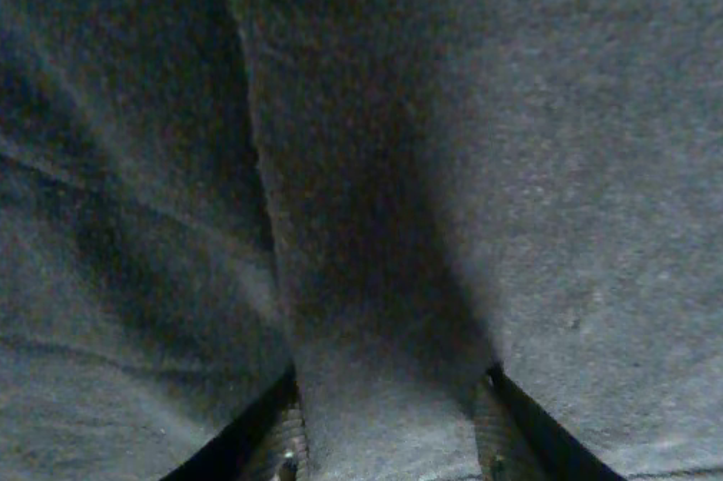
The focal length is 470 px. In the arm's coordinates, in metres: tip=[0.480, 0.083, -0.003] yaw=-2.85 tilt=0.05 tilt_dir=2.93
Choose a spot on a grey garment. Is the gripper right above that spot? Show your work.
Grey garment: at (594, 119)
Going straight down, the gripper lands at: (391, 395)
Offset right in the image ≈ 0.030 m
Offset up in the image ≈ 0.057 m
Image right, in the arm's axes = (cos(yaw), sin(yaw)) = (cos(-2.85), sin(-2.85)) = (-0.958, -0.287)
Image up, in the arm's axes = (-sin(yaw), cos(yaw)) = (0.287, -0.958)
Move = offset right × image right + offset up × image up = 0.030 × (-0.958, -0.287) + 0.057 × (0.287, -0.958) = (-0.012, -0.063) m
New position = tip + move = (0.480, 0.083) + (-0.012, -0.063) = (0.468, 0.020) m
Length of the move = √((-0.012)² + (-0.063)²) = 0.064 m
Lined up (within 0.02 m)? 0.064 ≥ 0.02, so no
